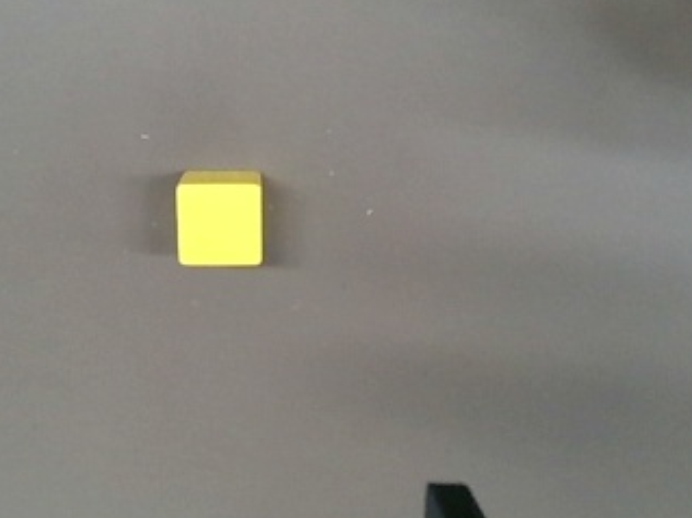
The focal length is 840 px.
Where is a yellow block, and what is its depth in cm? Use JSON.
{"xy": [215, 200], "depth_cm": 48.7}
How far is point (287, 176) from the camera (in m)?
0.536
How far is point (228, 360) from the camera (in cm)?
56.3
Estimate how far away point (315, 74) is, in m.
0.522
